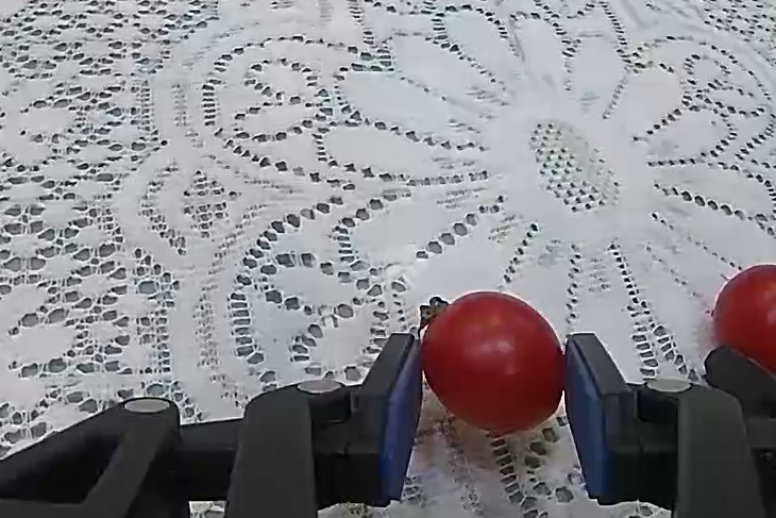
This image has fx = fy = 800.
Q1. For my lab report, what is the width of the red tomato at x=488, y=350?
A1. Approximately 2.6 centimeters.

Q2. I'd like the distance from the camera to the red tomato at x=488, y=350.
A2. 14.8 centimeters or so.

